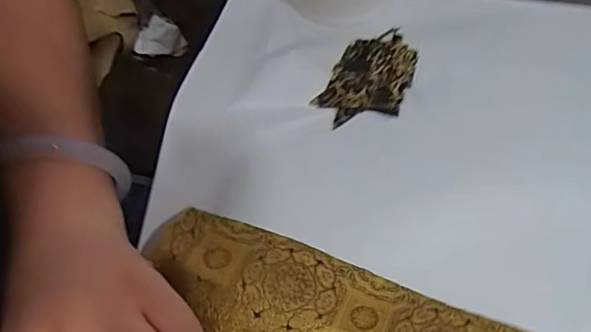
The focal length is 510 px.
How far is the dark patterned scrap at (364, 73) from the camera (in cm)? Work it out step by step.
Opposite edges: (398, 30), (334, 128)
Real span ≈ 7.8 cm
Span in pixels = √((398 − 334)² + (128 − 30)²) = 117 px
Depth = focal length × real span / span in pixels = 510 × 7.8 / 117 = 34.0 cm
